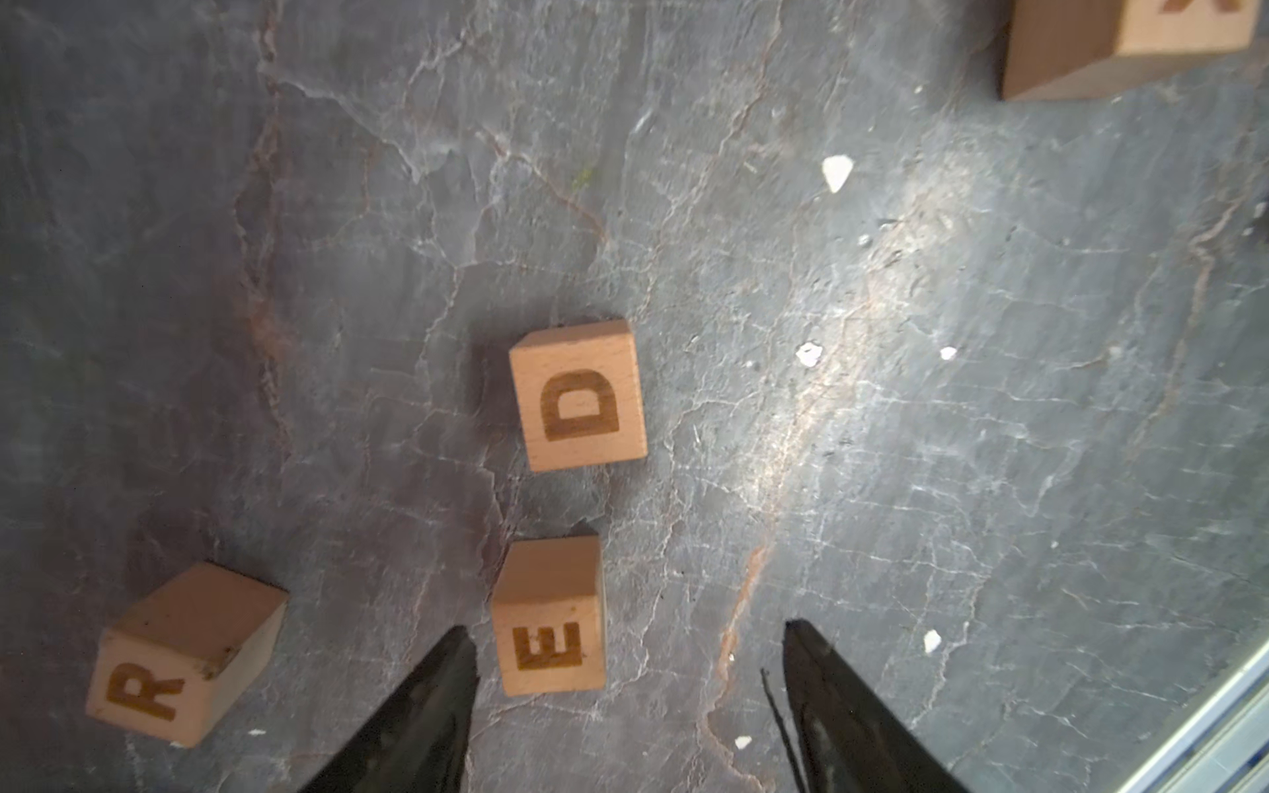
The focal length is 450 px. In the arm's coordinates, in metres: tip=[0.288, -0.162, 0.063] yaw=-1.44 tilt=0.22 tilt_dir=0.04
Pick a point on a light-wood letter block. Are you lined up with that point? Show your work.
Light-wood letter block: pixel (548, 590)
Where the gripper would land: (626, 510)
Gap right in the image ≈ -0.022 m
Gap up in the image ≈ -0.009 m
Image right, in the arm's axes = (cos(yaw), sin(yaw)) = (cos(-1.44), sin(-1.44)) = (0.130, -0.991)
Image up, in the arm's axes = (-sin(yaw), cos(yaw)) = (0.991, 0.130)
Move = gap right · image right + gap up · image up = -0.022 · (0.130, -0.991) + (-0.009) · (0.991, 0.130) = (-0.012, 0.021) m
Goal = tip + move = (0.288, -0.162) + (-0.012, 0.021) = (0.276, -0.141) m
Distance to move = √((-0.012)² + 0.021²) = 0.024 m
Lined up (within 0.02 m)? 0.024 ≥ 0.02, so no
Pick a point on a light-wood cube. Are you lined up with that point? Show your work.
Light-wood cube: pixel (187, 648)
Where the gripper would land: (626, 510)
Gap right in the image ≈ -0.126 m
Gap up in the image ≈ -0.025 m
Image right, in the arm's axes = (cos(yaw), sin(yaw)) = (cos(-1.44), sin(-1.44)) = (0.130, -0.991)
Image up, in the arm's axes = (-sin(yaw), cos(yaw)) = (0.991, 0.130)
Move = gap right · image right + gap up · image up = -0.126 · (0.130, -0.991) + (-0.025) · (0.991, 0.130) = (-0.041, 0.122) m
Goal = tip + move = (0.288, -0.162) + (-0.041, 0.122) = (0.247, -0.040) m
Distance to move = √((-0.041)² + 0.122²) = 0.129 m
Lined up (within 0.02 m)? 0.129 ≥ 0.02, so no
